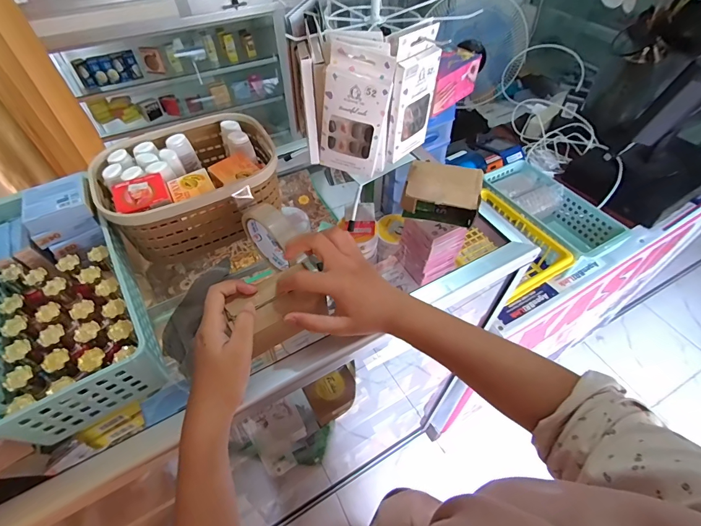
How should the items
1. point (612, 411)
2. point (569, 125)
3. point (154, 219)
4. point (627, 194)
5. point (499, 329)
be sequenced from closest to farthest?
1. point (612, 411)
2. point (154, 219)
3. point (499, 329)
4. point (627, 194)
5. point (569, 125)

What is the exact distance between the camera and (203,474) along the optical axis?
316mm

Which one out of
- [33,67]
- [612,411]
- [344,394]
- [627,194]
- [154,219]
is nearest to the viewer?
[612,411]

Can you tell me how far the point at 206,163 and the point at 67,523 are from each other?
48.3 centimetres

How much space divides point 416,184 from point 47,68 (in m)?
1.357

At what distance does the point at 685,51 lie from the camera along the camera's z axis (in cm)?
84.9

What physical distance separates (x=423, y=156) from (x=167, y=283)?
148.3 cm

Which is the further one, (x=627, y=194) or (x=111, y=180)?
(x=627, y=194)

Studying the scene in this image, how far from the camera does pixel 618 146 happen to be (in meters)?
1.085

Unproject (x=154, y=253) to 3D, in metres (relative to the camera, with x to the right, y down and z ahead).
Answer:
(-0.244, -0.012, 0.452)

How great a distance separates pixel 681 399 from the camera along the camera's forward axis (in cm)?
133.2

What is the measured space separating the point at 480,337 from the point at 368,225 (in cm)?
33.5

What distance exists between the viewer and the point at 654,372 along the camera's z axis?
4.549ft

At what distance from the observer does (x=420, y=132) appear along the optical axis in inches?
18.44

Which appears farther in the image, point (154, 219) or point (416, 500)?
point (416, 500)

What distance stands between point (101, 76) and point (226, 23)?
54.7 centimetres

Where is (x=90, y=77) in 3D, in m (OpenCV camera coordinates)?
(-1.027, -0.733, 1.438)

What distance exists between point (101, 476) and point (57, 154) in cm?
101.8

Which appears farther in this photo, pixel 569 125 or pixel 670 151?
pixel 569 125

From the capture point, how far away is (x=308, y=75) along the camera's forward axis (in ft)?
1.282

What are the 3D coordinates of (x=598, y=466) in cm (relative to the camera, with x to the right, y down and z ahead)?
(20.5, 16.9, 30.1)

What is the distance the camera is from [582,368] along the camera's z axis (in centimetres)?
143.5

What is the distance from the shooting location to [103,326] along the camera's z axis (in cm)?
36.2
